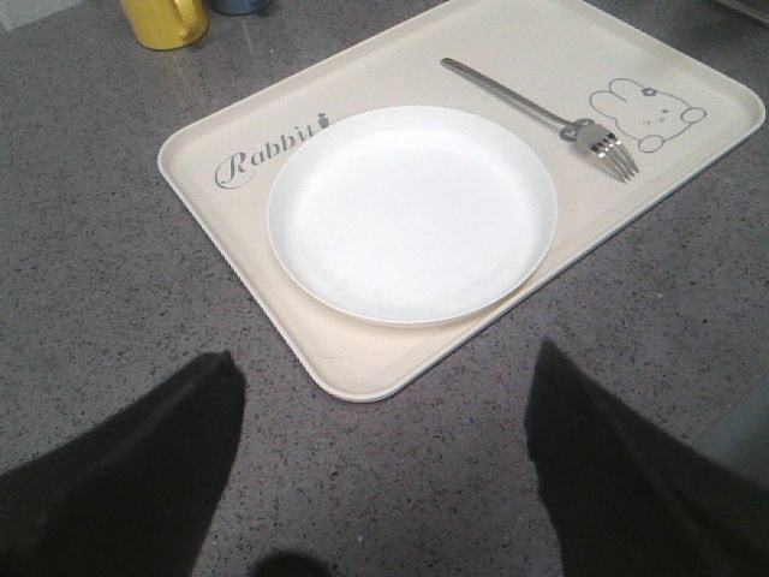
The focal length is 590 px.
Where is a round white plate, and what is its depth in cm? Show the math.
Position in the image: (412, 213)
Opposite edges: (268, 215), (555, 215)
Size in pixels = 555 - 268 = 287 px
True size ~ 18.1 cm
Depth = focal length * true size / size in pixels = 590 * 18.1 / 287 = 37.2 cm
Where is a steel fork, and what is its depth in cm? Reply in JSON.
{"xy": [591, 137], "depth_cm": 42.0}
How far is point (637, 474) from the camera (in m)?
0.078
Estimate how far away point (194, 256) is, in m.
0.386
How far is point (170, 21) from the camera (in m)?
0.504
